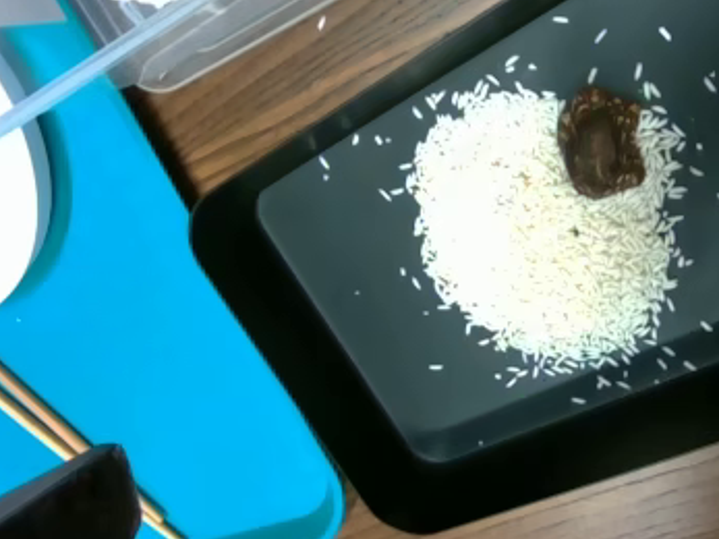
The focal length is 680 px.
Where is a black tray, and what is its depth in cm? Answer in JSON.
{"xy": [454, 446], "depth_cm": 34.2}
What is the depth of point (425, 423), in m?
0.341
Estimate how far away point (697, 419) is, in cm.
28.2
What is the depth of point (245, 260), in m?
0.313
